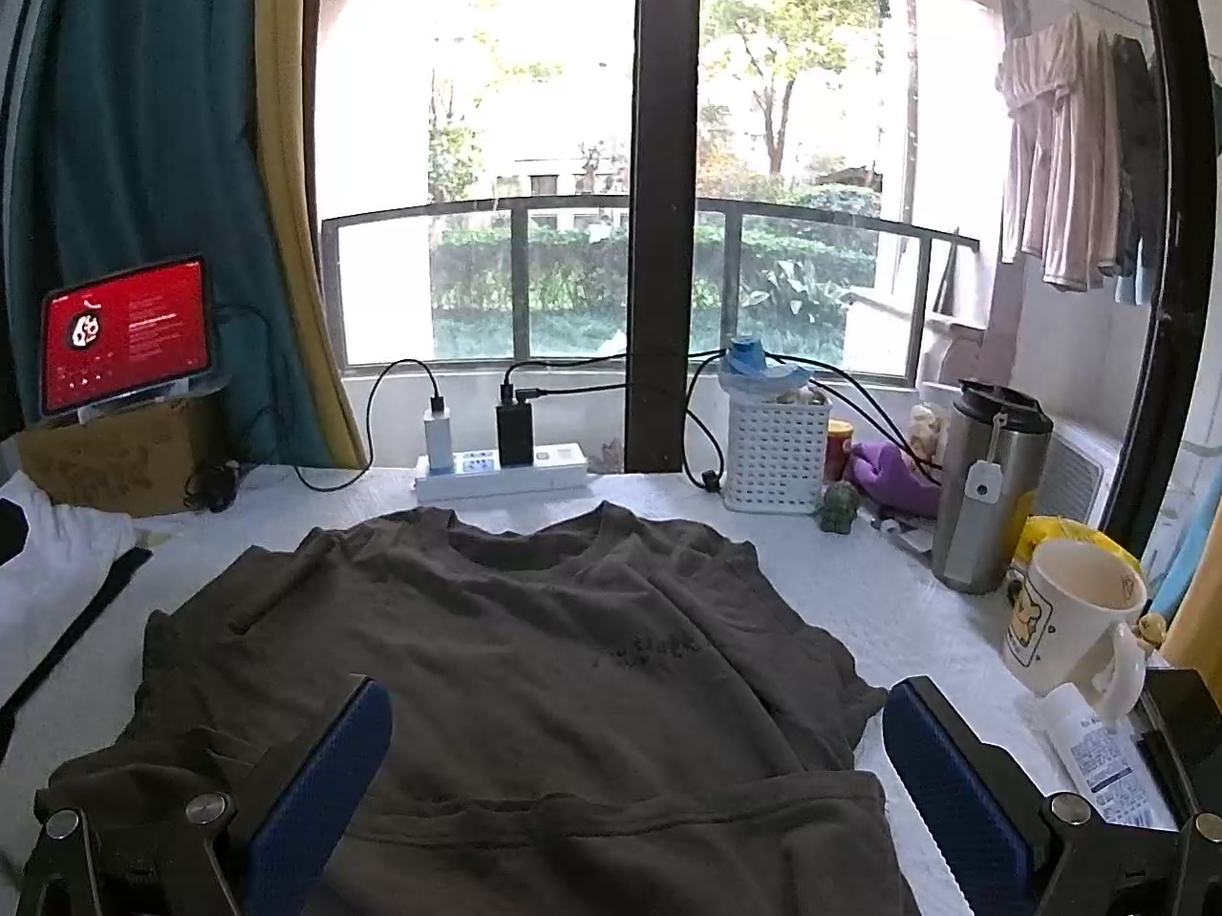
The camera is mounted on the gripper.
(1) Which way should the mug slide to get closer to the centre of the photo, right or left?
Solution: left
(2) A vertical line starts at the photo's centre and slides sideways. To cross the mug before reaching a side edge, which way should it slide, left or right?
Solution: right
